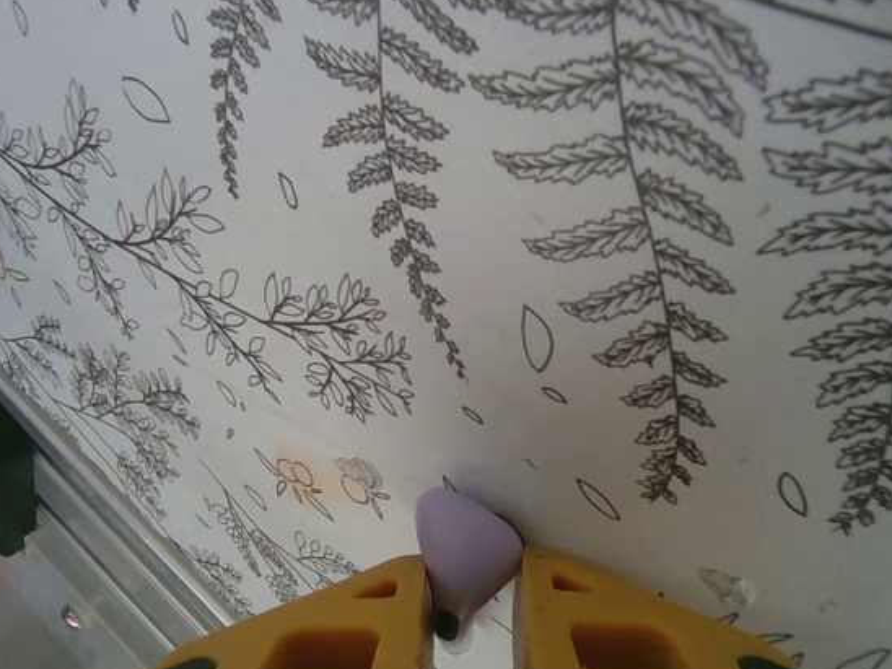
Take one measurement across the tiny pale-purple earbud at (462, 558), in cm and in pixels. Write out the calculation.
True span ~ 1.4 cm
Edge pixels: (425, 566), (523, 546)
Span in the image = sqrt((523 - 425)**2 + (566 - 546)**2) = 100 px
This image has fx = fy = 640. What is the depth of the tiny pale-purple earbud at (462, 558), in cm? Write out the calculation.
Depth = focal length * true span / span in the image = 640 * 1.4 / 100 = 9.0 cm
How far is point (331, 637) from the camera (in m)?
0.072
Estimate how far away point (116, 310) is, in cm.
12.7
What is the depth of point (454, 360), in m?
0.084
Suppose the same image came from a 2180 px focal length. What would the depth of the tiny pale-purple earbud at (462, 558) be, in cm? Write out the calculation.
Depth = focal length * true span / span in the image = 2180 * 1.4 / 100 = 30.5 cm
